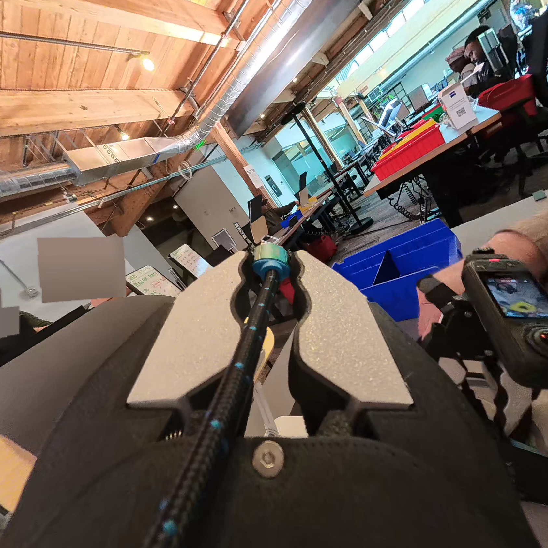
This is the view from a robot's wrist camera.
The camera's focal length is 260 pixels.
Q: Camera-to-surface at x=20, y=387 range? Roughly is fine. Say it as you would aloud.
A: thirty-five centimetres
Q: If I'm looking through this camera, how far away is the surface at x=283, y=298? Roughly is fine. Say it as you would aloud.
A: three hundred fifty-five centimetres
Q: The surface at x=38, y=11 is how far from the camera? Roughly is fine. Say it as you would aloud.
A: two hundred seventeen centimetres
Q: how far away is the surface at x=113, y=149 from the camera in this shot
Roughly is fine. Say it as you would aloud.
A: three hundred thirty-three centimetres
